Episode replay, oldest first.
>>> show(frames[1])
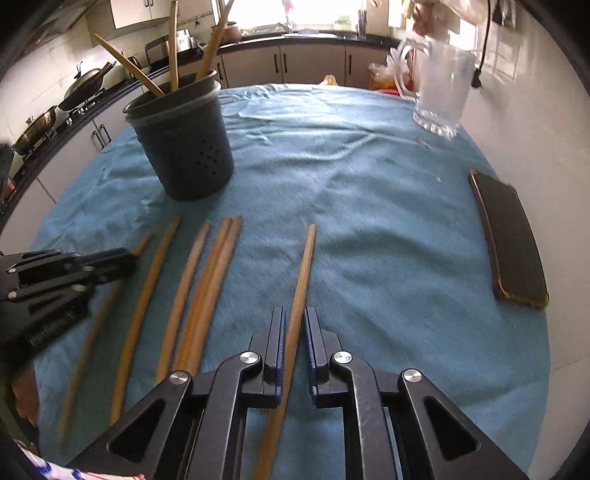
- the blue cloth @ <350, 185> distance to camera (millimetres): 186
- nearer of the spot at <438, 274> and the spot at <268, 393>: spot at <268, 393>
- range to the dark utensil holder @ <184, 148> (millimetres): 146
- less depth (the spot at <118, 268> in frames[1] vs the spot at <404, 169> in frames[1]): spot at <118, 268> in frames[1]
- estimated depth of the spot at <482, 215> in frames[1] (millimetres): 158
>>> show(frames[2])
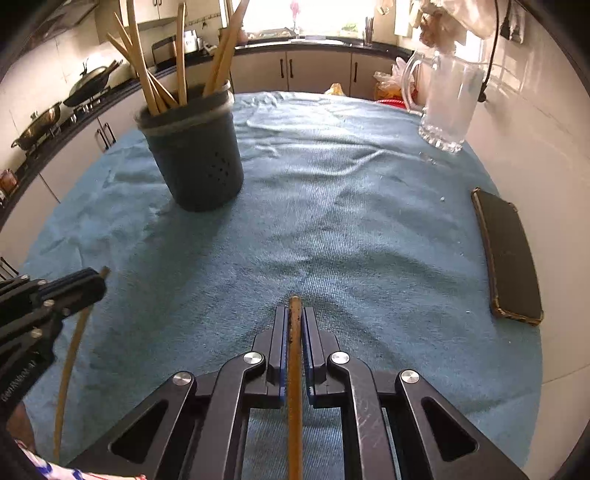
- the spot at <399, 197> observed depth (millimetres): 197
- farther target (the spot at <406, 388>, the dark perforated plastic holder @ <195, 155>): dark perforated plastic holder @ <195, 155>
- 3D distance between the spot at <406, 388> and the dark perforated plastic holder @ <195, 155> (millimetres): 186
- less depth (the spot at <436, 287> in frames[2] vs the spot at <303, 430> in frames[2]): spot at <303, 430> in frames[2]
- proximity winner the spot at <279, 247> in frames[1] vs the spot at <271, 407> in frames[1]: spot at <271, 407> in frames[1]
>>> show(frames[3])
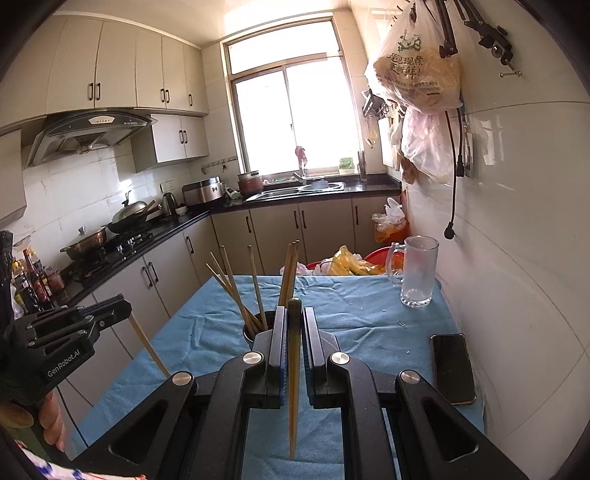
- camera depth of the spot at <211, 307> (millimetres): 590
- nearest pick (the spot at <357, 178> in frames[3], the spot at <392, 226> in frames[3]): spot at <392, 226> in frames[3]
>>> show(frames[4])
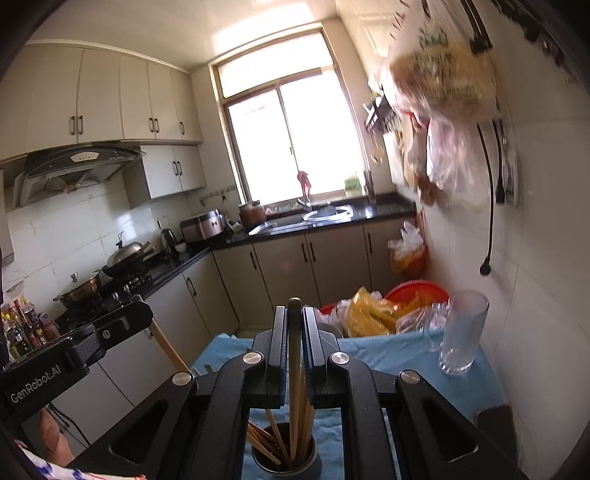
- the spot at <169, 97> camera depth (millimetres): 1387
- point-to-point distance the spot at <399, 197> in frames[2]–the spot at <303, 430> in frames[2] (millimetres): 207
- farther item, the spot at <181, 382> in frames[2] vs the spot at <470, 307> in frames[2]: spot at <470, 307> in frames[2]
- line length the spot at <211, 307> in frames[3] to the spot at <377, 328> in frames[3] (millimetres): 431
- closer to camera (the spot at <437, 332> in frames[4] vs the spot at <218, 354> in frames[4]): spot at <437, 332> in frames[4]
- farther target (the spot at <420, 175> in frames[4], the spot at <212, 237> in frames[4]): spot at <212, 237> in frames[4]
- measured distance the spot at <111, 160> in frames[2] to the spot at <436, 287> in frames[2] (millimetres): 506
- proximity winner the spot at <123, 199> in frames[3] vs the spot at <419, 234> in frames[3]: spot at <419, 234> in frames[3]
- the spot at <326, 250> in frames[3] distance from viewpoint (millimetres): 1629
